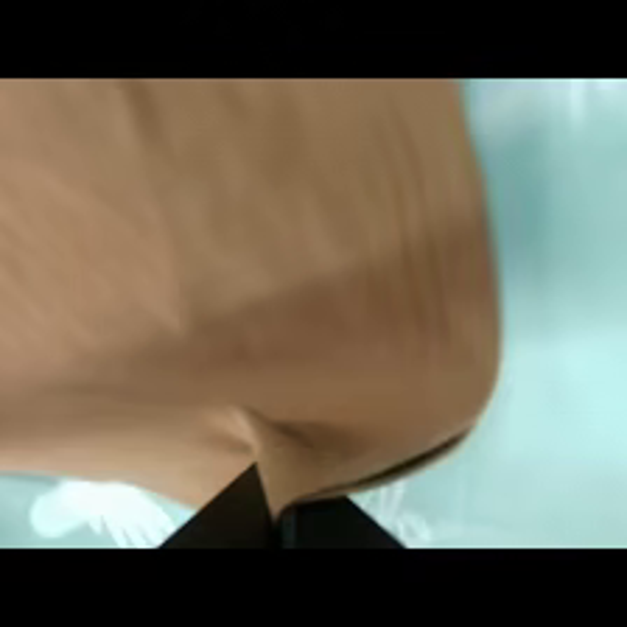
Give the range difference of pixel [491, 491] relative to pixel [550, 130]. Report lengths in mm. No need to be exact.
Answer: I'd say 61mm.
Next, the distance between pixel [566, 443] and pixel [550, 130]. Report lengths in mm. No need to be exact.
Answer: They're about 85mm apart.
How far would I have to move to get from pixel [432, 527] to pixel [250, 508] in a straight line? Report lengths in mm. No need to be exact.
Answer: I get 99mm.
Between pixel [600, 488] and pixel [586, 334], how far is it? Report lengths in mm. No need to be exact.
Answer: Somewhere around 48mm.
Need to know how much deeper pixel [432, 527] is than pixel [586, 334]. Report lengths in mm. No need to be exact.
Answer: I'd say 66mm.
